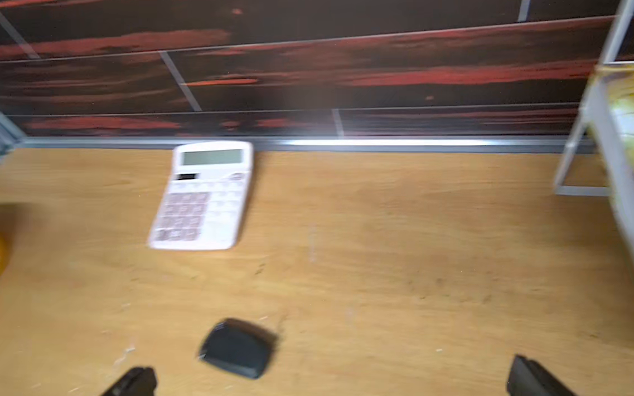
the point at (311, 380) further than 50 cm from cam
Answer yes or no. No.
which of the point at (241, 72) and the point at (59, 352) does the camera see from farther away point at (241, 72)
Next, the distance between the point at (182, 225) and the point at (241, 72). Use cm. 21.5
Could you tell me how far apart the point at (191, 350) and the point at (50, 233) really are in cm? 32.4
